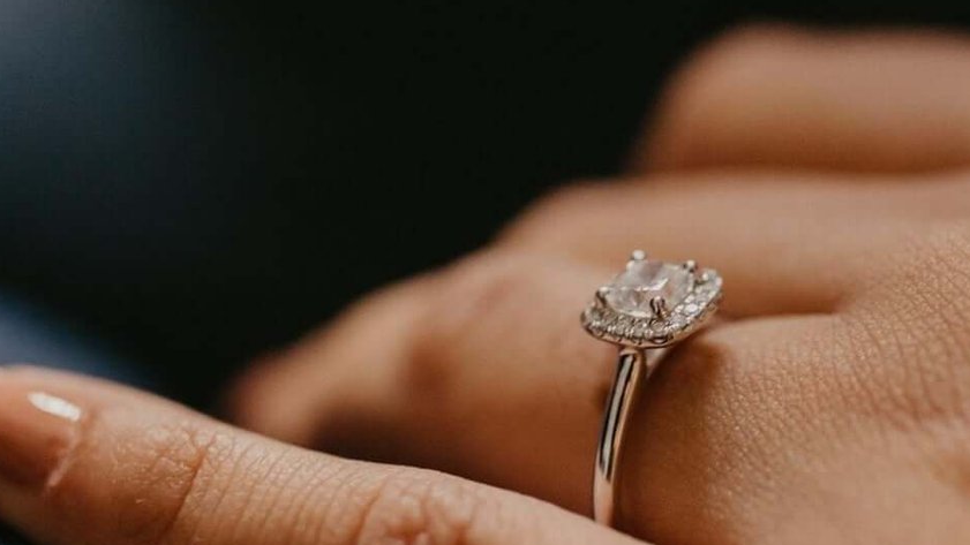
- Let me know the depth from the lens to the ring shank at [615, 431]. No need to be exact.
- Roughly 5 inches.
